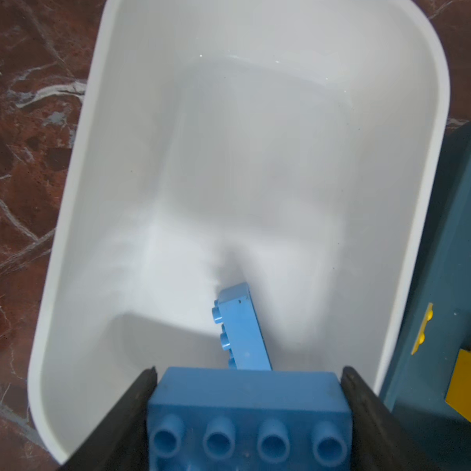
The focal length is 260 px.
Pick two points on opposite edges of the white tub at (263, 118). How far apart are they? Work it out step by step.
True size ≈ 16.1 cm
Edge pixels: (64, 195), (412, 268)
Size in the image = √((412 - 64)² + (268 - 195)²) = 356 px
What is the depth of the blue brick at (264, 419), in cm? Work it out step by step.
True size ≈ 5.4 cm
Edge pixels: (147, 419), (351, 419)
Size in the image = 351 - 147 = 204 px
Distance = focal length × true size / size in the image = 260 × 5.4 / 204 = 6.9 cm
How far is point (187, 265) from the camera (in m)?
0.183
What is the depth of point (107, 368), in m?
0.157
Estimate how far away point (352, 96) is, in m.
0.174
